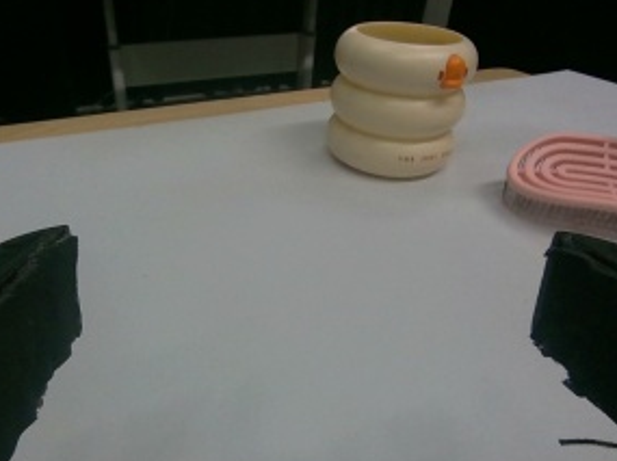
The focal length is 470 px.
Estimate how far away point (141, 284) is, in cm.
25.5
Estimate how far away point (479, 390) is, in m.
0.204
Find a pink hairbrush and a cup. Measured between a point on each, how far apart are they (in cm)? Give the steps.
Pink hairbrush: pixel (594, 182), depth ≈ 30.7 cm
Cup: pixel (405, 61), depth ≈ 31.3 cm
Gap in the image plane ≈ 14.7 cm
Depth gap = 31.3 - 30.7 = 0.6 cm
Distance = sqrt(gap in the image plane^2 + depth gap^2) = sqrt(14.7^2 + 0.6^2) = 14.7 cm
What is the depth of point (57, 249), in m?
0.080
